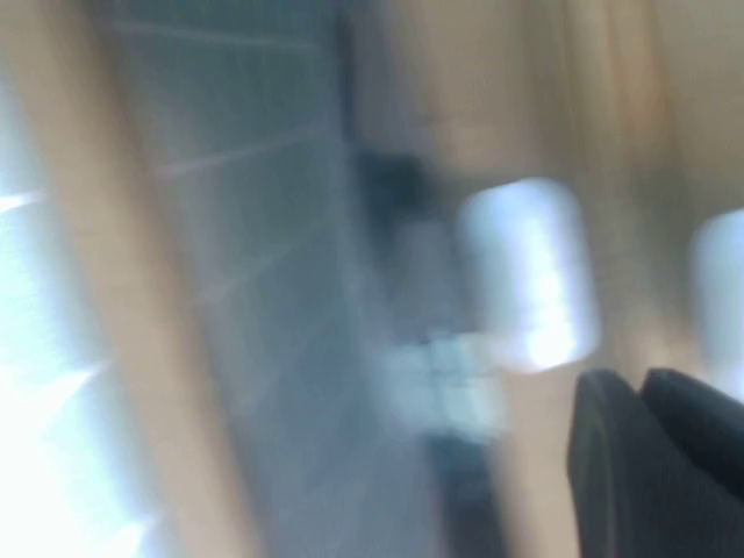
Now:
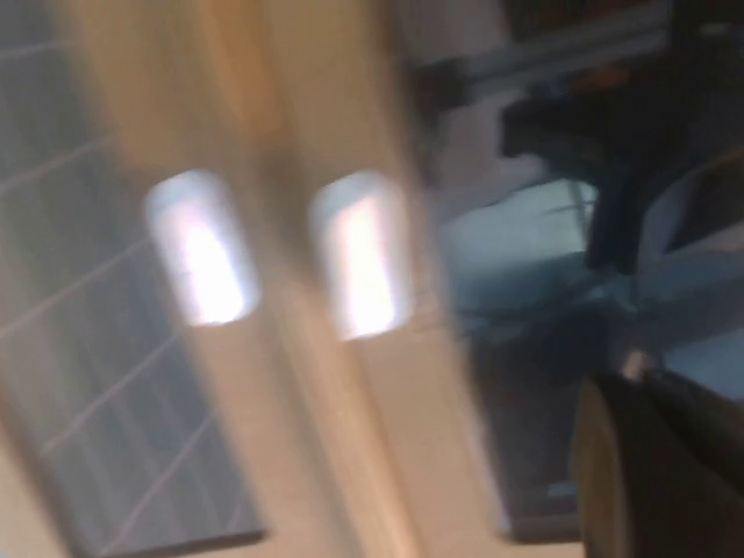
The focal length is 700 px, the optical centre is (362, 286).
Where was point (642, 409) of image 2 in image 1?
on the gripper
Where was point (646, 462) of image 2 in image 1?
on the gripper
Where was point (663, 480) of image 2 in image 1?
on the gripper
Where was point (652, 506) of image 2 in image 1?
on the gripper
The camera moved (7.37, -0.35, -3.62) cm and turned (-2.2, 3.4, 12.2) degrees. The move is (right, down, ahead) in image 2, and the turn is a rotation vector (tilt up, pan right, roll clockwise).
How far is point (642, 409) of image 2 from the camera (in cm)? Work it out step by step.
Match in image 1: it moves with the camera, so can't triangulate
Estimated depth: about 9.6 cm
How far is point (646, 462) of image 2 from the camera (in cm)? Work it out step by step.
Match in image 1: it moves with the camera, so can't triangulate
Estimated depth: about 8.0 cm
